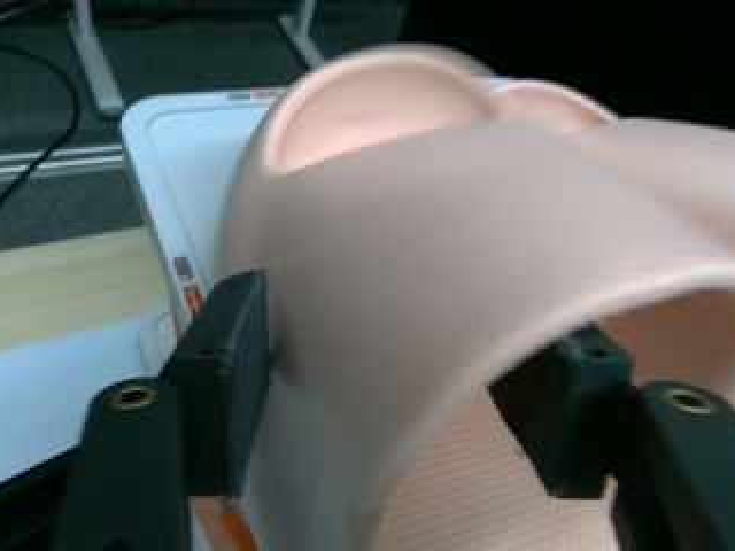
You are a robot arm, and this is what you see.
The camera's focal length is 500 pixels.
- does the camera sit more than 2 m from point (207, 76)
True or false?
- false
